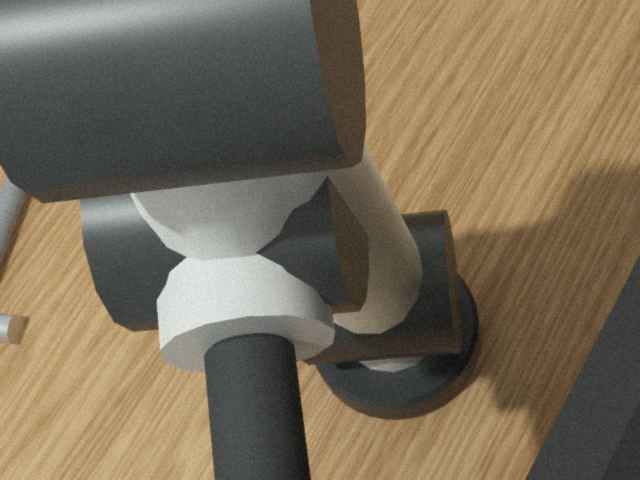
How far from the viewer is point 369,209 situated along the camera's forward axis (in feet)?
1.778

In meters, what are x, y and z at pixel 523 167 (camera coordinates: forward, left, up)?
(0.941, -0.183, 0.065)

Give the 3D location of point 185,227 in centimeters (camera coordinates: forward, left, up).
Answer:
(43.9, 5.6, 0.5)

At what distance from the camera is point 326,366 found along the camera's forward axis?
85.3 cm

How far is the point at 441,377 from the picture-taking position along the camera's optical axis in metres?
0.827

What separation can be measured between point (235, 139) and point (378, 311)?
1.195ft

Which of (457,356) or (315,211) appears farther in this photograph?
(457,356)

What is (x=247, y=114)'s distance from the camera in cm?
33.6

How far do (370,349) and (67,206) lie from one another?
405 mm

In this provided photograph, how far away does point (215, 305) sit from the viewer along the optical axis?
18.21 inches

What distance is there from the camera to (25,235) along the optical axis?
1.028m

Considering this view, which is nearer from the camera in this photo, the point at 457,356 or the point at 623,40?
the point at 457,356

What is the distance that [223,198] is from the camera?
16.22 inches

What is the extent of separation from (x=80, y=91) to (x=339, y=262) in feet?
0.546

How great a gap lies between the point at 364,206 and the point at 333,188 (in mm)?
61

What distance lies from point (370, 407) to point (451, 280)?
5.32 inches

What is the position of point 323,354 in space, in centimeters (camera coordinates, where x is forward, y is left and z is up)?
(77.7, -0.3, -8.5)

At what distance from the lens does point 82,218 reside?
483 mm

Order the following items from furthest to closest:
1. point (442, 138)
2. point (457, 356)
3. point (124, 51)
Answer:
point (442, 138) > point (457, 356) > point (124, 51)

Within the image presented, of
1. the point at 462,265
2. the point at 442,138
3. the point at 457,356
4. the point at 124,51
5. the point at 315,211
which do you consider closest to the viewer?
the point at 124,51

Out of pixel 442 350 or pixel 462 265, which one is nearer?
pixel 442 350

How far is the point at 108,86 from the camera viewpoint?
0.336 m
